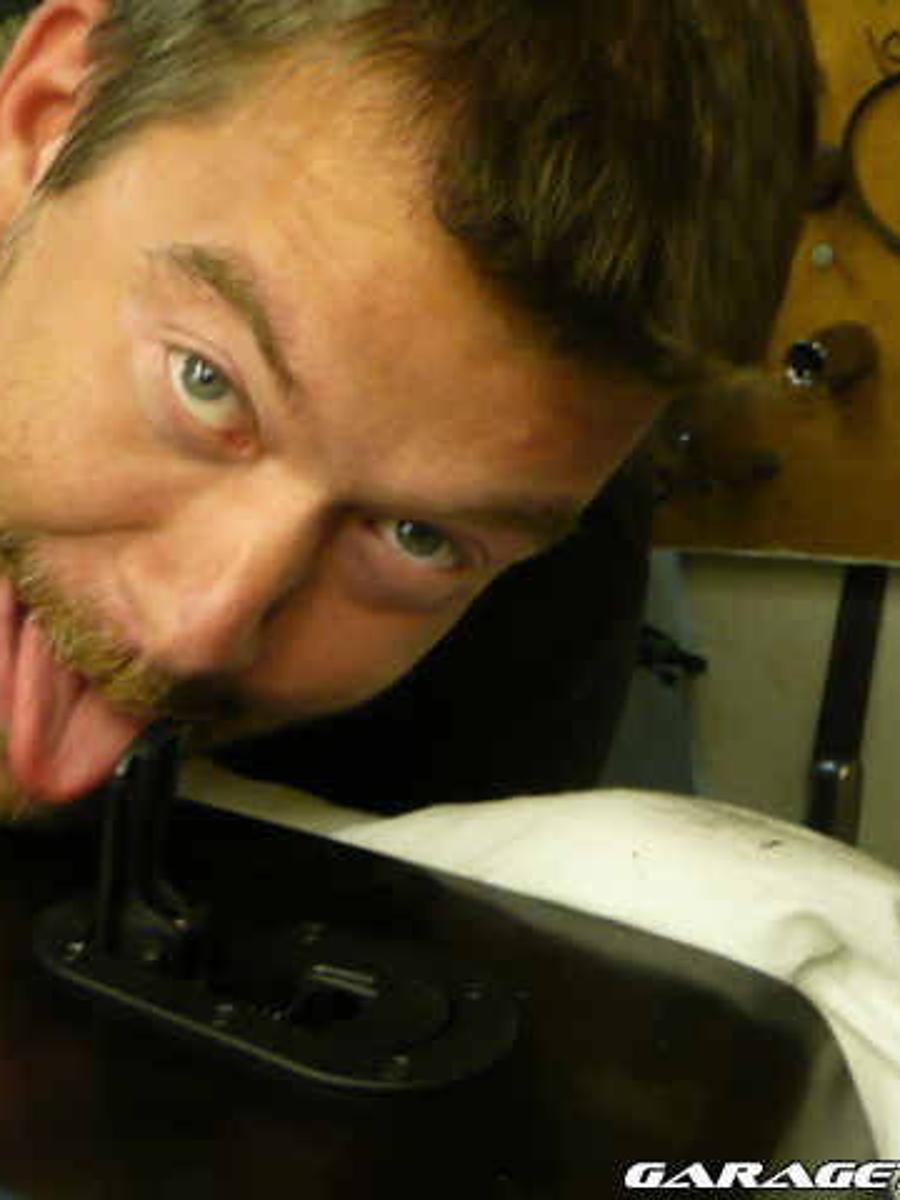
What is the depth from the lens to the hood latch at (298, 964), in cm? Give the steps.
Edge pixels: (114, 771), (491, 1069)
Real size across the line of sight: about 11.1 cm
Apparent size = sqrt((491 - 114)^2 + (1069 - 771)^2) = 481 px
Focal length: about 3880 px
Depth = focal length * real size / apparent size = 3880 * 11.1 / 481 = 89.5 cm
